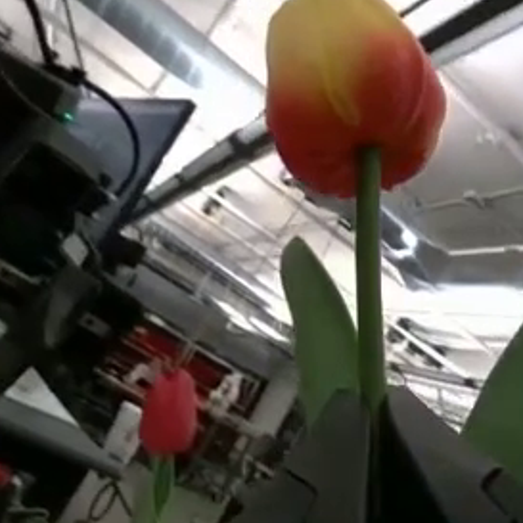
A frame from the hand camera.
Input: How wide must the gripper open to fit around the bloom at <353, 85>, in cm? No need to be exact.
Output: roughly 3 cm
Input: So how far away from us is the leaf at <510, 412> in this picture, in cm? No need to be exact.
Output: roughly 12 cm
